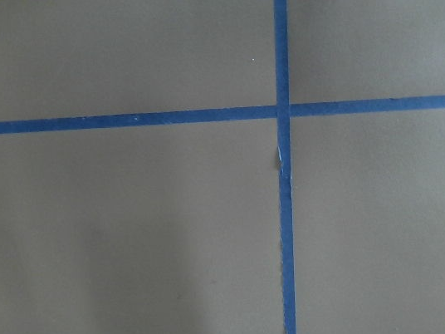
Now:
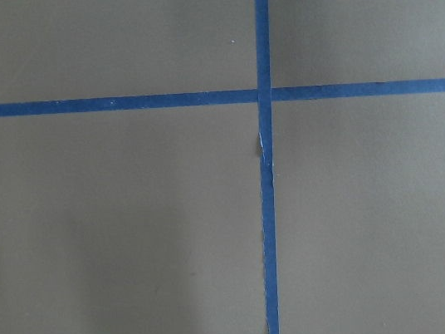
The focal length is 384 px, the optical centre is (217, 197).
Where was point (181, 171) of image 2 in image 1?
[203, 184]
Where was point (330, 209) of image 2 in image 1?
[346, 220]
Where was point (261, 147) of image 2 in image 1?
[280, 161]
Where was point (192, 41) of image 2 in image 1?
[213, 59]
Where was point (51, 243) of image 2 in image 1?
[77, 252]
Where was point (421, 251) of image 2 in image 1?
[433, 259]
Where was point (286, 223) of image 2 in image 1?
[304, 233]
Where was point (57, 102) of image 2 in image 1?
[83, 118]
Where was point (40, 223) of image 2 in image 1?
[67, 233]
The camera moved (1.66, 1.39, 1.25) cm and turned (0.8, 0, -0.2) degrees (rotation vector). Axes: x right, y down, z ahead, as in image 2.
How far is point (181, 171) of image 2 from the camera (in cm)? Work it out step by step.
In image 1: (203, 184)
Lens distortion: small
Corrected for the turn = (203, 184) rotated by (-0.8, 0, 0.2) degrees = (203, 189)
Parallax in x = 203 - 181 = 22 px
Pixels from centre = 203 - 217 = -14 px
Depth = (focal length * move right - pixels from centre * move ahead) / parallax = (384 * 1.66 - (-14) * 1.25) / 22 = (637.44 - (-17.5)) / 22 = 654.94 / 22 = 29.8 cm
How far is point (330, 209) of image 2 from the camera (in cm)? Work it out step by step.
In image 1: (346, 220)
Lens distortion: small
Corrected for the turn = (346, 220) rotated by (-0.8, 0, 0.2) degrees = (346, 226)
Parallax in y = 226 - 209 = 17 px
Pixels from centre = 226 - 197 = 29 px
Depth = (focal length * move down - pixels from centre * move ahead) / parallax = (384 * 1.39 - 29 * 1.25) / 17 = (533.76 - 36.25) / 17 = 497.51 / 17 = 29.3 cm
